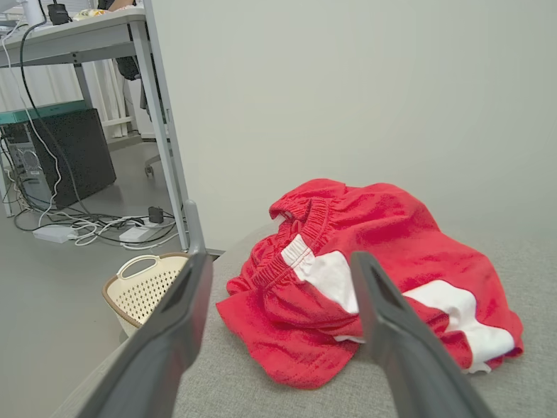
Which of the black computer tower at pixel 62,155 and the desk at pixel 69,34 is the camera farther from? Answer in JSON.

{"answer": "black computer tower"}

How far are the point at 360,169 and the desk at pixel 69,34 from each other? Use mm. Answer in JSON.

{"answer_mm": 899}

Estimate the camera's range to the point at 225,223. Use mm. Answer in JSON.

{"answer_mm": 1006}

